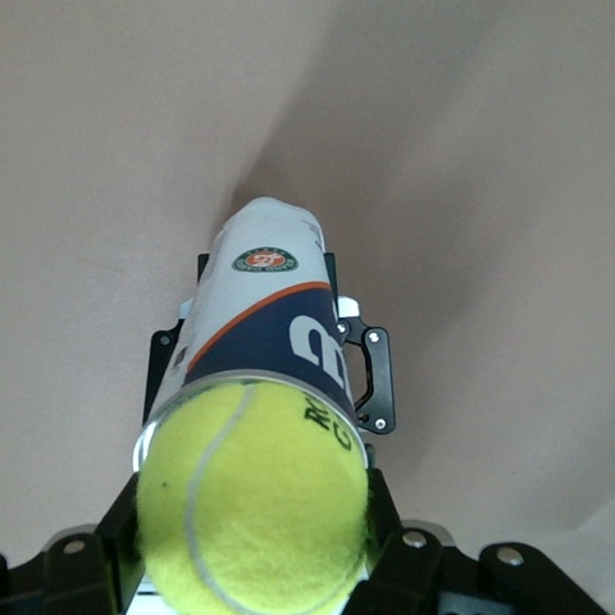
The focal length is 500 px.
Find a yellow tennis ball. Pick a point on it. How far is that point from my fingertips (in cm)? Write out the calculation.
Where the fingertips would meet: pixel (257, 490), depth: about 16.4 cm
Yellow tennis ball: pixel (251, 492), depth: about 12.1 cm
Ahead = object depth - fingertip depth = 12.1 - 16.4 = -4.3 cm
Right of the fingertips: about 0.1 cm
Down from the fingertips: about -1.5 cm
Straight-line distance = sqrt(ahead^2 + right^2 + down^2) = sqrt((-4.3)^2 + 0.1^2 + (-1.5)^2) = 4.6 cm
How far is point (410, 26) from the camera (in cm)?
27.9
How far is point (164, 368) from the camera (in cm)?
25.2
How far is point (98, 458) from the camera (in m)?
0.454
